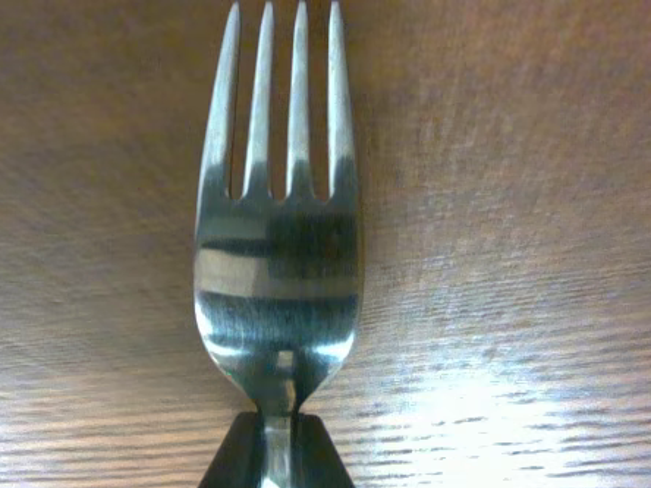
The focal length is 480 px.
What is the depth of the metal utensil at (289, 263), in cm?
8.8
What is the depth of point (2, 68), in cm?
9.4
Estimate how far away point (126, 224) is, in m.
0.098
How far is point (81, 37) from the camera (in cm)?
9.1
